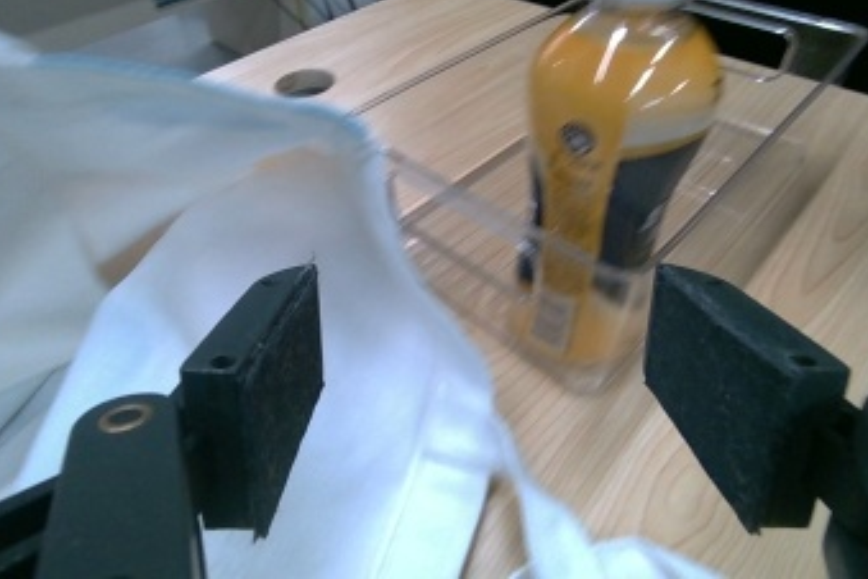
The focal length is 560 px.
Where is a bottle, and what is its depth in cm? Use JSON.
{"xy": [626, 75], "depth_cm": 15.3}
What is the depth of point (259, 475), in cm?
7.1
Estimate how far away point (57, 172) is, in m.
0.209
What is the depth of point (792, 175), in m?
0.342
